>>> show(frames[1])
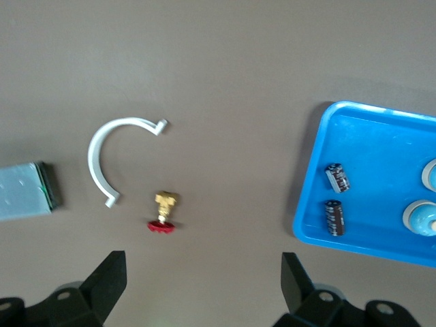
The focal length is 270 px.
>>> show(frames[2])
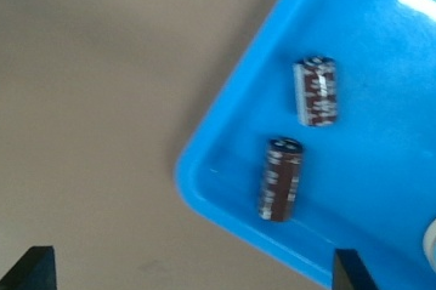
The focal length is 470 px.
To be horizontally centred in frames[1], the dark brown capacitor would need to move left.
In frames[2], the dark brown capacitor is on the right.
